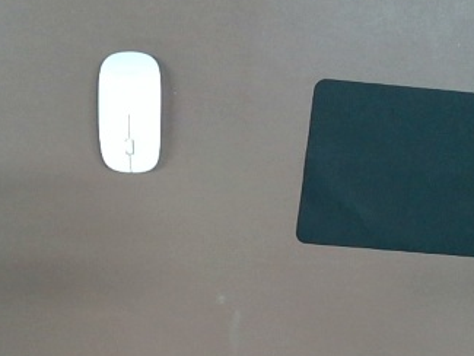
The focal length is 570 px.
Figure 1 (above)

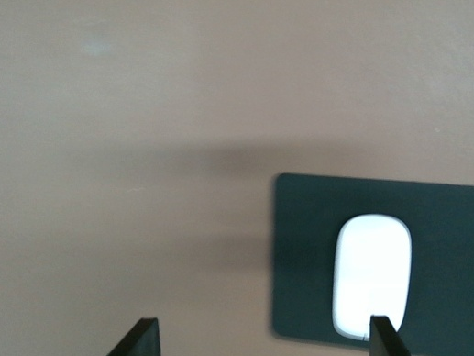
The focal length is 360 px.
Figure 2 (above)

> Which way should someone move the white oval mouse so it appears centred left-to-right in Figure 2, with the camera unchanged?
left
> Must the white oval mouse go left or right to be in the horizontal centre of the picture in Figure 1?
right
